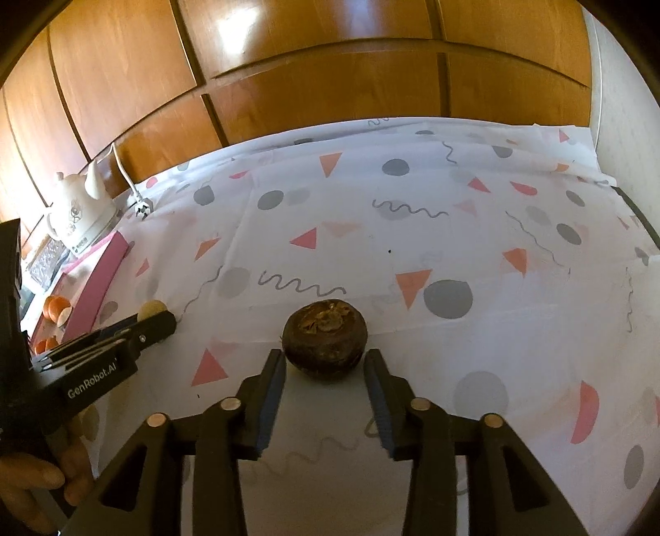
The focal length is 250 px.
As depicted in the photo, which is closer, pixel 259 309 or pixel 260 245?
pixel 259 309

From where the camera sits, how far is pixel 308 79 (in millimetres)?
296

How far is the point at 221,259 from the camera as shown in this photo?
211 millimetres

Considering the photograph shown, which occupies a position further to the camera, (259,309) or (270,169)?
(270,169)

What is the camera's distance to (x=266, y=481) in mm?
92

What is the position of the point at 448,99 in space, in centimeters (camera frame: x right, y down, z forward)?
(20.3, -30.7, 29.3)

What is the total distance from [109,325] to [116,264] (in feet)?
0.35

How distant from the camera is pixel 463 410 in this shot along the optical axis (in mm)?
98

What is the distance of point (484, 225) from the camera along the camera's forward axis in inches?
6.89

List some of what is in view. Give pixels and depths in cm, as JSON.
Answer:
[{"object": "dark brown fruit", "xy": [325, 339], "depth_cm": 11.5}]

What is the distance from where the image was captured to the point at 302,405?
0.386ft

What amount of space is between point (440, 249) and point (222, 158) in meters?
0.39

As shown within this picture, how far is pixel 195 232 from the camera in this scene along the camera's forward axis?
9.93 inches

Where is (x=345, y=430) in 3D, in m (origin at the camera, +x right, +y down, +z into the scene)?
(0.010, 0.067, 0.105)

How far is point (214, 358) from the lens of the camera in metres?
0.14

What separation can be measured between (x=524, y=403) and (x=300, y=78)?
458mm

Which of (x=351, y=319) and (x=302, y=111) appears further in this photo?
(x=302, y=111)

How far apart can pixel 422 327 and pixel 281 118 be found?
1.288ft
